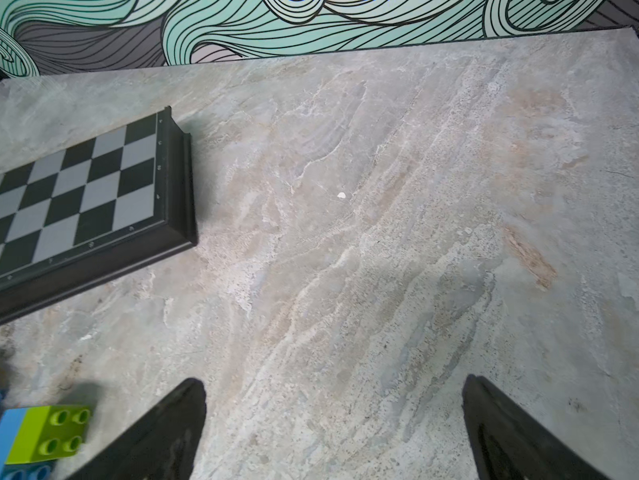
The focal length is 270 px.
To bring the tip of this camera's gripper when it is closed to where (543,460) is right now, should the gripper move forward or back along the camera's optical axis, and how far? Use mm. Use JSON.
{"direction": "back", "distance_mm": 34}

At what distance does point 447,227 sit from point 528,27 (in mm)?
312

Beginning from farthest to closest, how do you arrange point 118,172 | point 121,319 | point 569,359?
point 118,172
point 121,319
point 569,359

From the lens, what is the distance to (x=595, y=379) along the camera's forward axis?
171 millimetres

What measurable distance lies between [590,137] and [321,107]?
281 millimetres

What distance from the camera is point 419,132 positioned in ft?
0.955

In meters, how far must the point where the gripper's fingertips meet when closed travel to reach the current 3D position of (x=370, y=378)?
0.119

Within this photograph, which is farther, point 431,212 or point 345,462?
point 431,212

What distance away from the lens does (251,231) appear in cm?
27.9

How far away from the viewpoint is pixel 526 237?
219 mm

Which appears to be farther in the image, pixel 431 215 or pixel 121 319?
pixel 121 319

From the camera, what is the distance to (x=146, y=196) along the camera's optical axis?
273 mm

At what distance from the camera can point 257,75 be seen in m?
0.407

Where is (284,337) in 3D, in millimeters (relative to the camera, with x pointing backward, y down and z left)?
(-226, 75, 29)

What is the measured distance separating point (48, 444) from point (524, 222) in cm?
39.8

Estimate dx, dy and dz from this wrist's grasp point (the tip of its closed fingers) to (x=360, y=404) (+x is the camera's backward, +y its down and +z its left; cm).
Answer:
(-9.8, 6.0, -2.6)

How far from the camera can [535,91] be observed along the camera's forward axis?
0.933ft

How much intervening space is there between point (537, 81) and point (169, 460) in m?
0.422

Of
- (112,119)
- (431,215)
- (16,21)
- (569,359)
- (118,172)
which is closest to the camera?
(569,359)

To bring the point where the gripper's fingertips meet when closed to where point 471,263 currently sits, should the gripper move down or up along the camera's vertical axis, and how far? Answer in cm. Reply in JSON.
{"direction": "up", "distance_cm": 3.2}

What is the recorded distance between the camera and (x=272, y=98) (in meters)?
0.371

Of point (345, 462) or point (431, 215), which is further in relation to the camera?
point (431, 215)

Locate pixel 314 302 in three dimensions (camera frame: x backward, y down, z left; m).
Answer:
(-0.233, 0.050, 0.003)

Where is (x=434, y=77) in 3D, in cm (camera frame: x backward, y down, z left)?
(-32.6, -18.7, -14.3)

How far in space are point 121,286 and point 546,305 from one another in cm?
38.0

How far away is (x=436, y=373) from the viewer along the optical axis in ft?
0.631

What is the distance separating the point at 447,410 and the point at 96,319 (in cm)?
31.9
